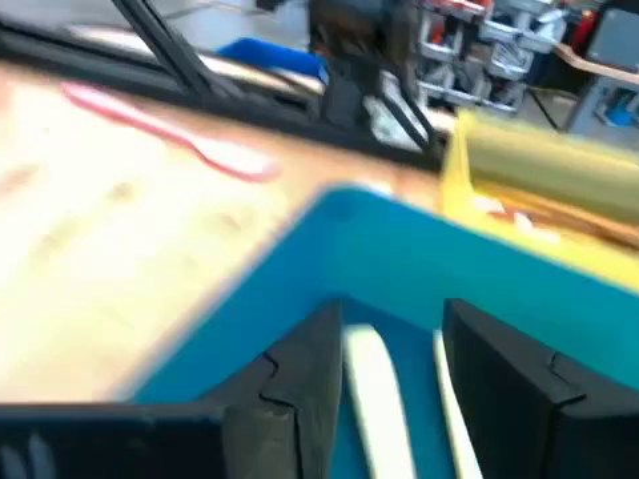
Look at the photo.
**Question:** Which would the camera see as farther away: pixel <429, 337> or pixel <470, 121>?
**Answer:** Pixel <470, 121>

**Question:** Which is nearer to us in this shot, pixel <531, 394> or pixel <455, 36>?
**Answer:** Pixel <531, 394>

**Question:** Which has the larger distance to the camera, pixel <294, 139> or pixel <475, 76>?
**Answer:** Pixel <475, 76>

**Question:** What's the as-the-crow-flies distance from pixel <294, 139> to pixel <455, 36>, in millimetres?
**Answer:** 1696 mm

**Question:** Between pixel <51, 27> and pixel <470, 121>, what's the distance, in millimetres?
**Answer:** 435 mm

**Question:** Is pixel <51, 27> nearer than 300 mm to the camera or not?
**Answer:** No

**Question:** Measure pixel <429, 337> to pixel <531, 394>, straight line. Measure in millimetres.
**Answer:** 177 mm

